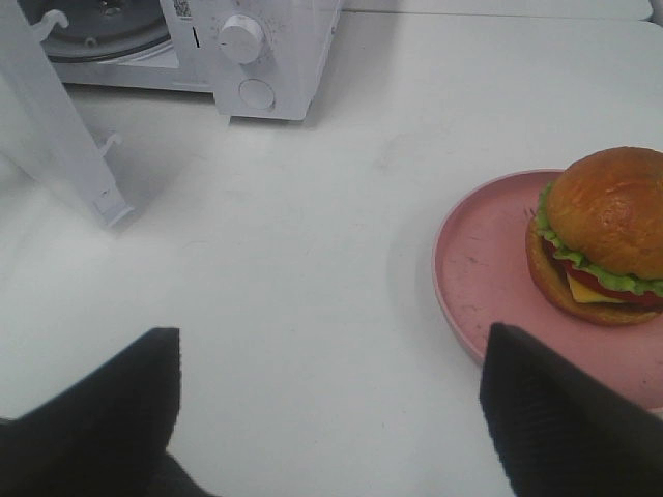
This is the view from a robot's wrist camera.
The camera is separated from the pink plate located at (488, 264) by 410 millimeters.
From the lens, the burger located at (604, 236) is about 313 millimeters away.
The distance between the camera and the spot at pixel (270, 332) comes out to 393 millimeters.
From the lens, the spot at pixel (103, 254) is about 451 millimeters away.
From the camera's viewpoint, the farther of the spot at pixel (123, 419) and the spot at pixel (145, 42) is the spot at pixel (145, 42).
